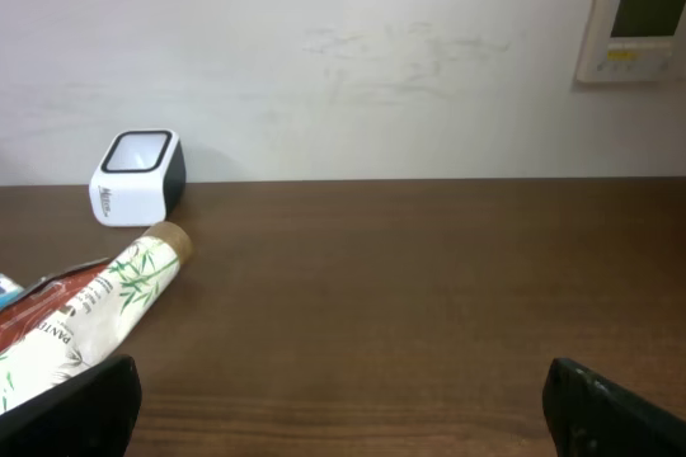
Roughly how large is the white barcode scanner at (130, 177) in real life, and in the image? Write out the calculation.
Real span: about 11.5 cm
Endpoints: (92, 177), (184, 177)
Span in the image = 184 - 92 = 92 px
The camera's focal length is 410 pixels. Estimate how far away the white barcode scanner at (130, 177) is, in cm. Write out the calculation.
Depth = focal length * real span / span in the image = 410 * 11.5 / 92 = 51.2 cm
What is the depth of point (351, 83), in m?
0.566
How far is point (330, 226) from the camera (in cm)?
50.8
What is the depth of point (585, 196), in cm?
57.7
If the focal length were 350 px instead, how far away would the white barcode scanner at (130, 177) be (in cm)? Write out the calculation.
Depth = focal length * real span / span in the image = 350 * 11.5 / 92 = 43.8 cm
